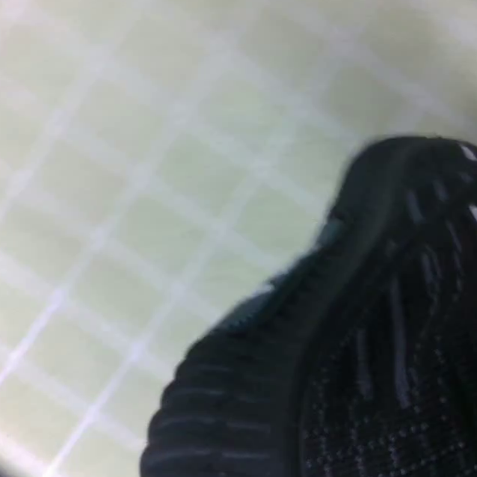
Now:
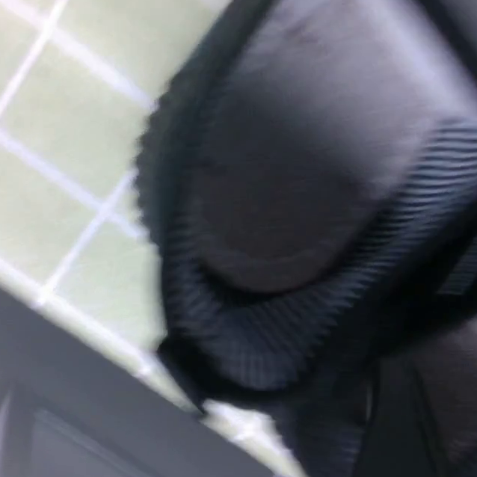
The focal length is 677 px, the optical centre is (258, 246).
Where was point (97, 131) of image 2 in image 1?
out of view
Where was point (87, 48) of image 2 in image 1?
out of view
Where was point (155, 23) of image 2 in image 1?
out of view
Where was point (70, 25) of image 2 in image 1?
out of view
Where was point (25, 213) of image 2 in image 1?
out of view
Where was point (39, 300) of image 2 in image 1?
out of view
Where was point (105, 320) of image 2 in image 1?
out of view
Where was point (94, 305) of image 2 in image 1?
out of view
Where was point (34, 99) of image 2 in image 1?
out of view
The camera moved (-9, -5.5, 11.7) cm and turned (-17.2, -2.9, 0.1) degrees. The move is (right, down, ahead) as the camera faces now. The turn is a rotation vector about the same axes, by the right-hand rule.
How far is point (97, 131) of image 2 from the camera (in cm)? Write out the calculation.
In image 1: out of view, so can't triangulate
Depth by eye ~ 20.5 cm
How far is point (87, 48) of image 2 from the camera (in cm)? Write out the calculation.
In image 1: out of view, so can't triangulate
Depth by eye ~ 19.6 cm
